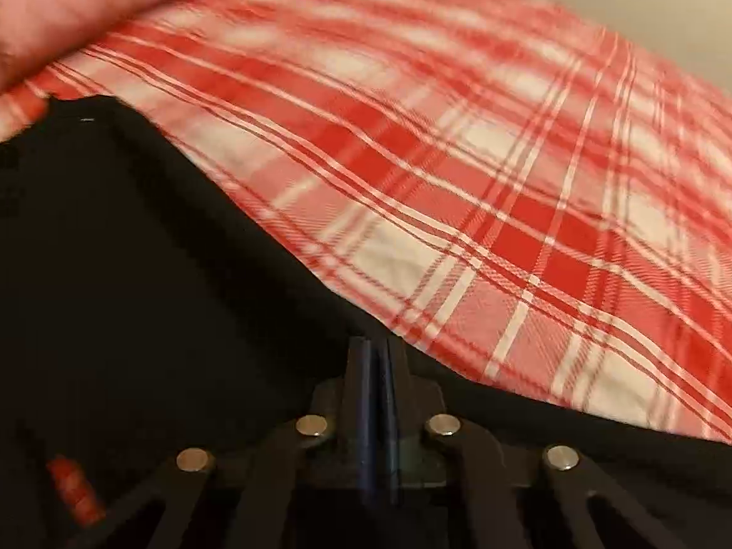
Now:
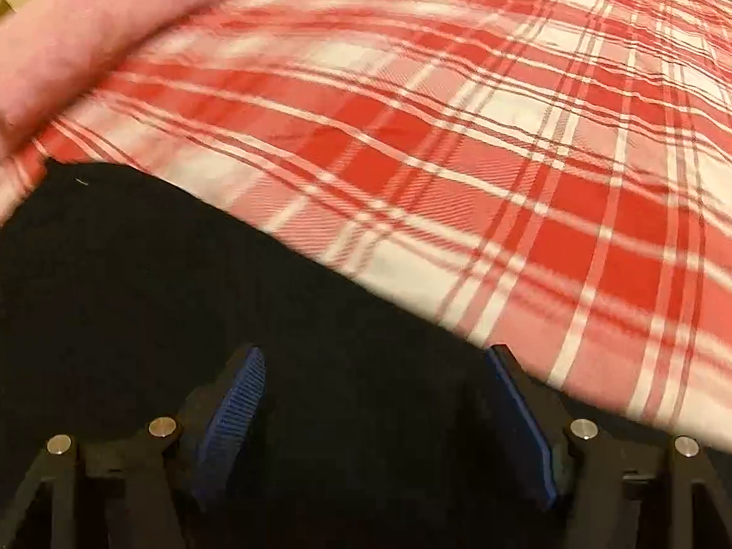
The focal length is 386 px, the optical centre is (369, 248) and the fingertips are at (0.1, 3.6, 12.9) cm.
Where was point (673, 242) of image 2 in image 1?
[601, 254]
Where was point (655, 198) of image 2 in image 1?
[591, 222]
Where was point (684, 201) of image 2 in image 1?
[613, 227]
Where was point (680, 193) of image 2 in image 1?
[611, 221]
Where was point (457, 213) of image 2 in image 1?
[438, 209]
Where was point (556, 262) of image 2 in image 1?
[511, 255]
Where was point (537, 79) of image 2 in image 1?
[509, 116]
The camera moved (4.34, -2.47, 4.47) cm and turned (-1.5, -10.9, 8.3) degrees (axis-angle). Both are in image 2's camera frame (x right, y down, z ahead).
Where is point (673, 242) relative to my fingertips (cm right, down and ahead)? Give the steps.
Same point in image 1: (601, 254)
Lens distortion: too large to triangulate
Depth ≈ 15.4 cm
Right of the camera ≈ 15.7 cm
Down from the camera ≈ -0.3 cm
From the fingertips = (right, down, depth) - fingertips = (15.7, -0.3, 15.4) - (0.1, 3.6, 12.9) = (15.6, -3.9, 2.5) cm
Would the fingertips close on that exact spot? no
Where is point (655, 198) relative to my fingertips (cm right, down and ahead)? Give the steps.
Same point in image 1: (591, 222)
Lens distortion: too large to triangulate
Depth ≈ 17.3 cm
Right of the camera ≈ 16.2 cm
Down from the camera ≈ -2.9 cm
From the fingertips = (right, down, depth) - fingertips = (16.2, -2.9, 17.3) - (0.1, 3.6, 12.9) = (16.1, -6.5, 4.4) cm
Would the fingertips close on that exact spot? no
